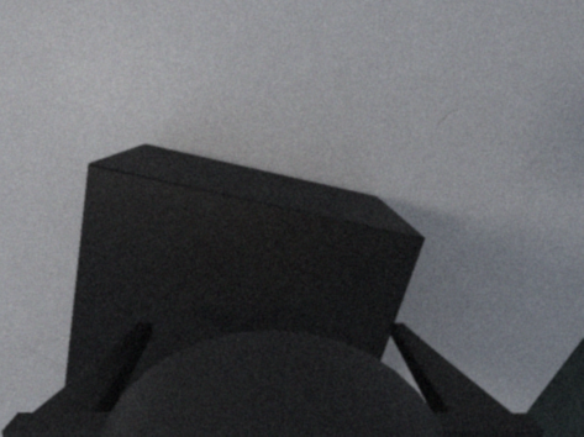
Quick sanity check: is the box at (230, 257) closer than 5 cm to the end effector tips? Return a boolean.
True

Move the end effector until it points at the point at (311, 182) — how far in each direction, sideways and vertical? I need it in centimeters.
right 2.4 / up 3.9

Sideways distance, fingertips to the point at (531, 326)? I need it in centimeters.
right 17.1

